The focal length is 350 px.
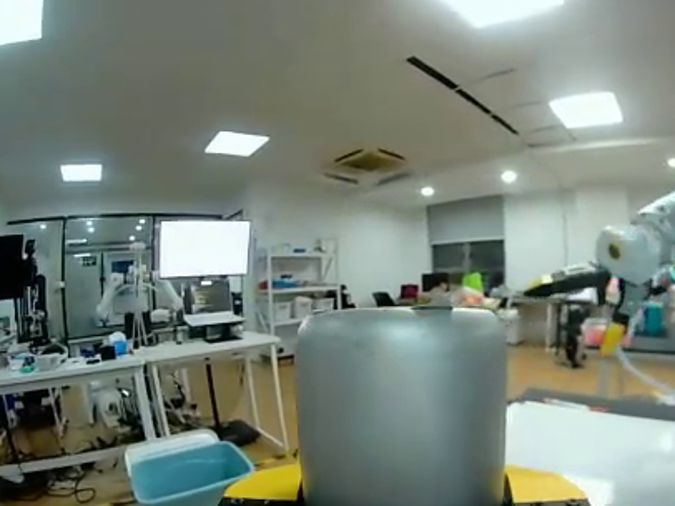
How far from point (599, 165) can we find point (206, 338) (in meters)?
4.548

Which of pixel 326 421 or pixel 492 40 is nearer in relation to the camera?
pixel 326 421

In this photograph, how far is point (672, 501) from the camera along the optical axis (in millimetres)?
189

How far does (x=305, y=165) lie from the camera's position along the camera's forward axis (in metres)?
4.567

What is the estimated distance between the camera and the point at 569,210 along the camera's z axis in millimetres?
4248

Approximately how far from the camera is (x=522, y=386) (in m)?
2.806

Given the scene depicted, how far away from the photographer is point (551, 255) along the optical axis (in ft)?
14.521

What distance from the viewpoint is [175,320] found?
9.646 feet

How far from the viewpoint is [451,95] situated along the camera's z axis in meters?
2.721

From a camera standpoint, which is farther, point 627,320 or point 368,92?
point 368,92

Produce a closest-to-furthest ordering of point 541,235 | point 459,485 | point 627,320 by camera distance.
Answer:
1. point 459,485
2. point 627,320
3. point 541,235

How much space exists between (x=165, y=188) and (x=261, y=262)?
196.2cm

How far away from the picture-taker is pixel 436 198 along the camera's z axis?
18.726 ft

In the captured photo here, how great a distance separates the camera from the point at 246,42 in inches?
79.85

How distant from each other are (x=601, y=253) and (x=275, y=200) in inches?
196.28

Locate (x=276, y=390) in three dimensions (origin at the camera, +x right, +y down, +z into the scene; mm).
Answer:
(-385, 791, 1964)

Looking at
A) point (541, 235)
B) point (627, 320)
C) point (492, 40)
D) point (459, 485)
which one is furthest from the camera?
point (541, 235)

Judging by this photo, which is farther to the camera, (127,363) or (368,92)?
(368,92)

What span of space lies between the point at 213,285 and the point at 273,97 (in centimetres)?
165.3

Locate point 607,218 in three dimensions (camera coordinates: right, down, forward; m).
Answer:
(3.616, -0.648, 3.798)

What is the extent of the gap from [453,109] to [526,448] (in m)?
3.114

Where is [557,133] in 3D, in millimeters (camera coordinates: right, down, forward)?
(2219, -1386, 3074)

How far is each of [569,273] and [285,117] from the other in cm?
321.7
